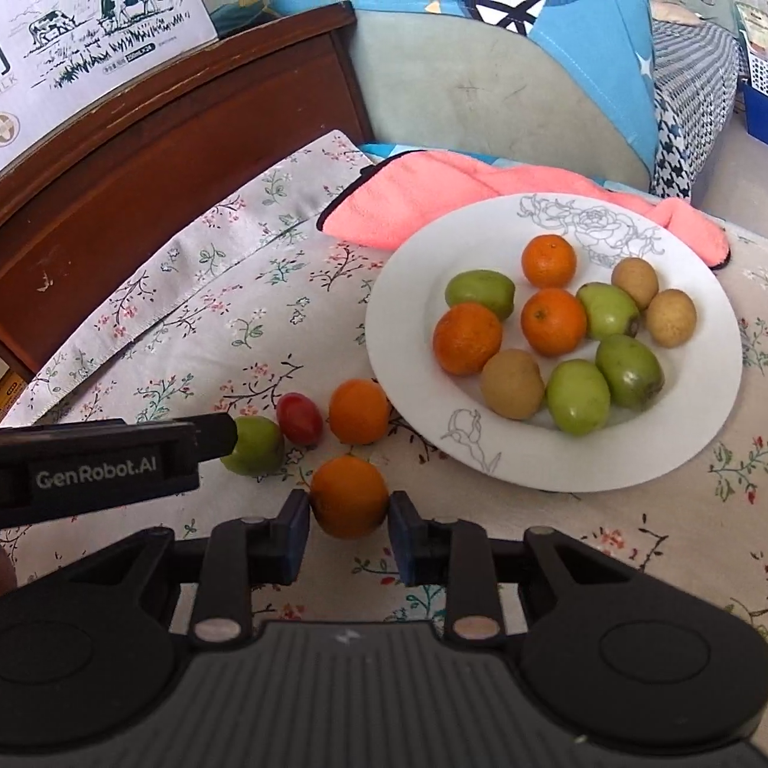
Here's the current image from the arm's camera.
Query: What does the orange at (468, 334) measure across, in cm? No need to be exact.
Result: 3 centimeters.
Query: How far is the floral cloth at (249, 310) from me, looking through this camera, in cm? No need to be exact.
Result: 30 centimeters.
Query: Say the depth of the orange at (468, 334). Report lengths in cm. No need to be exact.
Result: 19 centimeters.
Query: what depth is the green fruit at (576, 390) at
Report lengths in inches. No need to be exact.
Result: 6 inches.
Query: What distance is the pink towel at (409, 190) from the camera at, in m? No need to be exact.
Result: 0.30 meters.
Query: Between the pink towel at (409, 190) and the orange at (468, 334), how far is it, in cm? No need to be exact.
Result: 16 centimeters.
